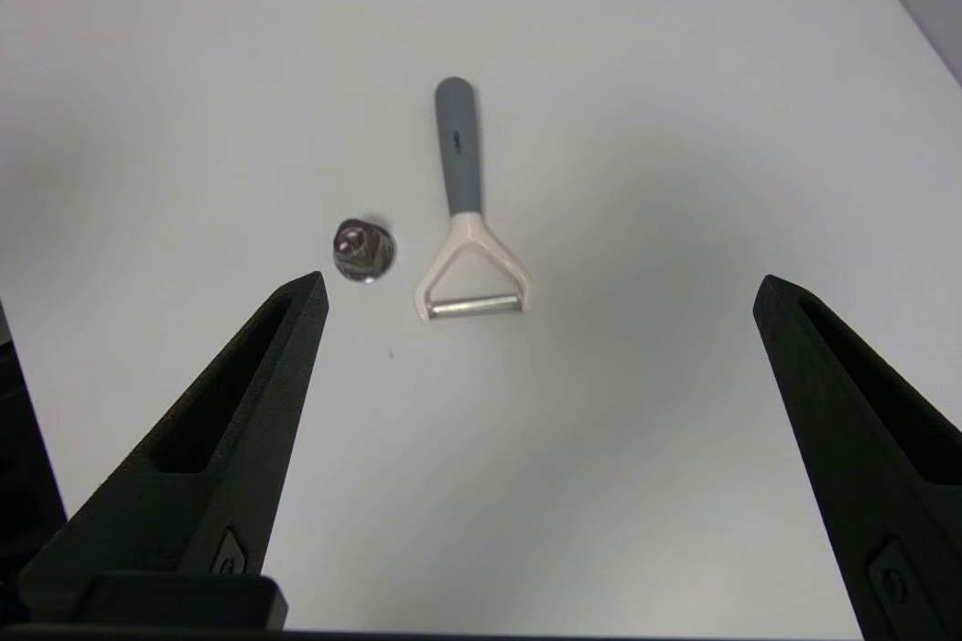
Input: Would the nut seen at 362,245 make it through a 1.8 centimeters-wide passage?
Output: No.
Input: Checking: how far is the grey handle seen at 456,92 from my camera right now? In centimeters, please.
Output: 40.2
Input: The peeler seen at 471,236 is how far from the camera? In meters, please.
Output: 0.388
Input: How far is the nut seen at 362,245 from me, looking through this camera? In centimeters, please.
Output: 36.7
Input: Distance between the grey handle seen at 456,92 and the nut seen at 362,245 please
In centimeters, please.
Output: 12.8
